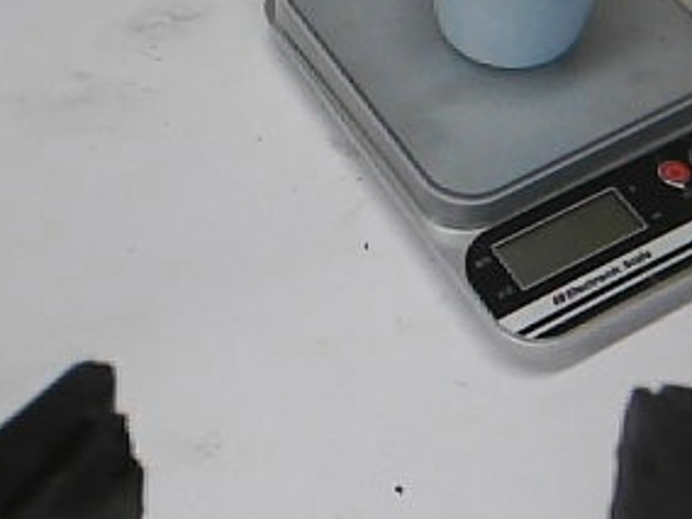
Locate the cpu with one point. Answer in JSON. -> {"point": null}
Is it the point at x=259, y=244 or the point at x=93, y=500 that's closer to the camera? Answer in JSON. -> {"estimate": "point at x=93, y=500"}
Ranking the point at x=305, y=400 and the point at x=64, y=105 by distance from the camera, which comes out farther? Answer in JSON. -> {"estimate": "point at x=64, y=105"}
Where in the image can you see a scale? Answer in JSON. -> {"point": [593, 118]}
